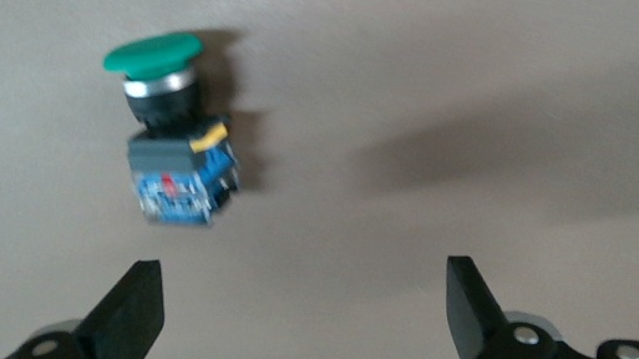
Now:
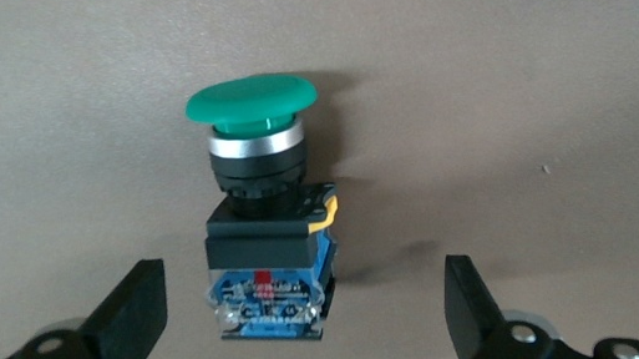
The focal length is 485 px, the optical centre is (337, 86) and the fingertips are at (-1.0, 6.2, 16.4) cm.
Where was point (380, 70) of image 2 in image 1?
[258, 29]
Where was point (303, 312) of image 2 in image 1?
[196, 206]
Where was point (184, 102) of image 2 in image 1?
[105, 56]
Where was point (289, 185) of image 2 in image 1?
[180, 116]
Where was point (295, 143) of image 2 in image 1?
[187, 85]
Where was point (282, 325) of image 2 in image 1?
[184, 216]
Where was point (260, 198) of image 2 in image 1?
[160, 126]
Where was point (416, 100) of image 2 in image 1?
[283, 51]
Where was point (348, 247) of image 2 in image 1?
[245, 163]
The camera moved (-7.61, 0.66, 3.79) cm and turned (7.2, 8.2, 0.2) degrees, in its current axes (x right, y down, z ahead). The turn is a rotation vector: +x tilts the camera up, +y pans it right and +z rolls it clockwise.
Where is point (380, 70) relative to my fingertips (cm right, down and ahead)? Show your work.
In image 1: (258, 29)
Lens distortion: small
Without the rotation = (258, 29) rotated by (-7.2, -8.2, -0.2) degrees = (185, 90)
Parallax in x = 185 - 380 = -195 px
Pixels from centre = 185 - 337 = -152 px
Depth = (focal length * move right - pixels from centre * move ahead) / parallax = (485 * (-7.61) - (-152) * 3.79) / (-195) = (-3690.85 - (-576.08)) / (-195) = -3114.77 / (-195) = 16.0 cm
Right of the camera = (x - centre x) * depth / focal length = (380 - 337) * 16.0 / 485 = 1.4 cm
Down from the camera = (y - centre y) * depth / focal length = (70 - 86) * 16.0 / 485 = -0.5 cm
From the fingertips = (right, down, depth) - fingertips = (1.4, -0.5, 16.0) - (-1.0, 6.2, 16.4) = (2.4, -6.7, -0.4) cm
Between the fingers? no
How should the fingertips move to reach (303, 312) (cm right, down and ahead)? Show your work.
In image 1: (196, 206)
Lens distortion: small
Without the rotation = (196, 206) rotated by (-7.2, -8.2, -0.2) degrees = (109, 283)
Parallax in x = 109 - 303 = -194 px
Pixels from centre = 109 - 337 = -228 px
Depth = (focal length * move right - pixels from centre * move ahead) / parallax = (485 * (-7.61) - (-228) * 3.79) / (-194) = (-3690.85 - (-864.12)) / (-194) = -2826.73 / (-194) = 14.6 cm
Right of the camera = (x - centre x) * depth / focal length = (303 - 337) * 14.6 / 485 = -1.0 cm
Down from the camera = (y - centre y) * depth / focal length = (312 - 86) * 14.6 / 485 = 6.8 cm
From the fingertips = (right, down, depth) - fingertips = (-1.0, 6.8, 14.6) - (-1.0, 6.2, 16.4) = (0.0, 0.6, -1.8) cm
Between the fingers? yes
